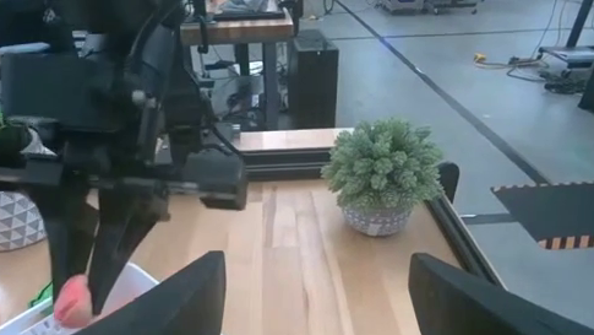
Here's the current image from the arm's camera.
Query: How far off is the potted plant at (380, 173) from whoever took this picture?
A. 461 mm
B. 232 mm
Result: A. 461 mm
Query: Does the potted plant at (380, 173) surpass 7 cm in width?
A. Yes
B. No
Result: A. Yes
